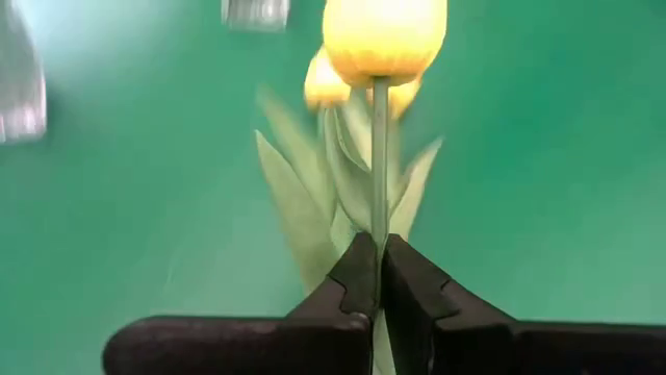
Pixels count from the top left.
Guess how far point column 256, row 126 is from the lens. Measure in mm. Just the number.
219
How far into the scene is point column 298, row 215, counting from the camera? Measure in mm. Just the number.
194
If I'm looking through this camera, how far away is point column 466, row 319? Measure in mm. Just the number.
57
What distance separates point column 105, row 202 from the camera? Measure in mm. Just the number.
184
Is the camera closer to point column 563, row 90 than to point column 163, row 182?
No
